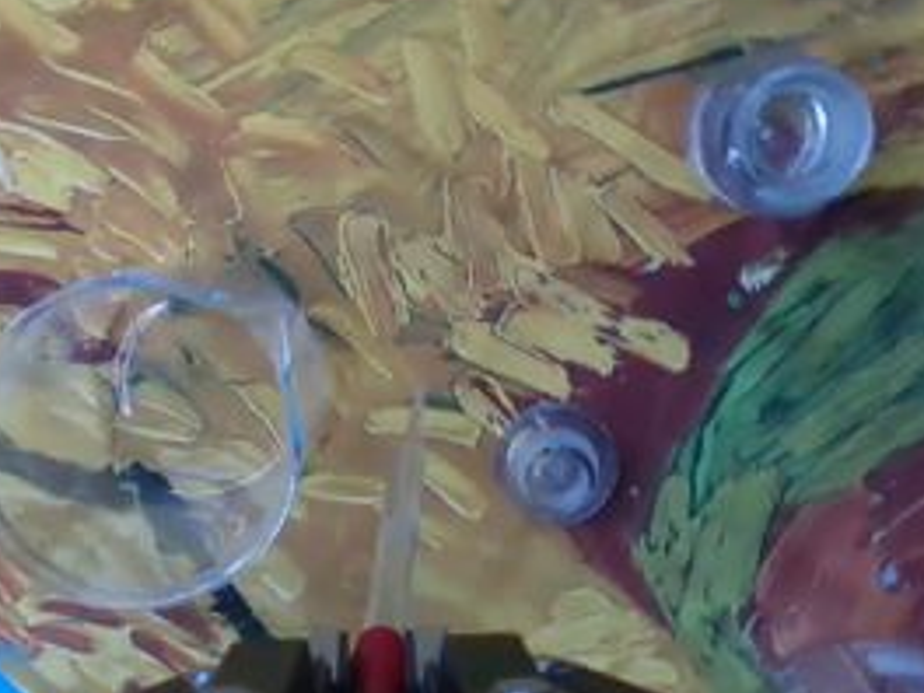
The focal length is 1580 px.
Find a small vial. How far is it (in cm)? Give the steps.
Pixel: (565, 467)
Opposite edges: (515, 419), (601, 505)
Apparent span = sqrt((601 - 515)^2 + (505 - 419)^2) = 122 px
Physical span ≈ 3.8 cm
Depth = focal length * physical span / apparent span = 1580 * 3.8 / 122 = 49.2 cm
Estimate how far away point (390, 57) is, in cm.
49.2
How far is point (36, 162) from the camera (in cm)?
49.8
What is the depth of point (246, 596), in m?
0.501
